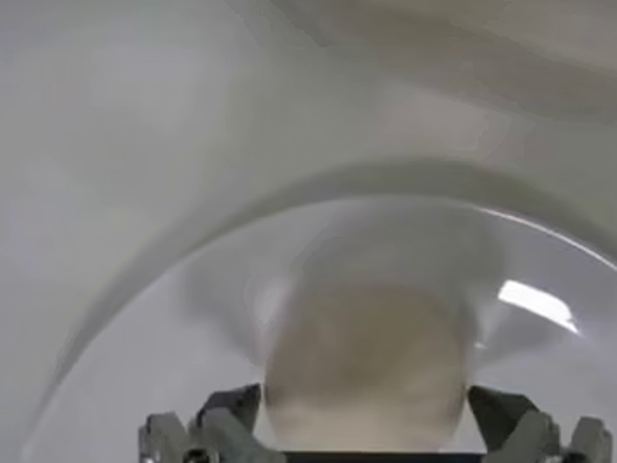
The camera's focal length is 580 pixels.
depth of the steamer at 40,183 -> I can't tell, because I don't see any steamer.
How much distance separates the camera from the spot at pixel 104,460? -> 23.6 centimetres
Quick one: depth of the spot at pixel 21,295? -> 26.2 centimetres
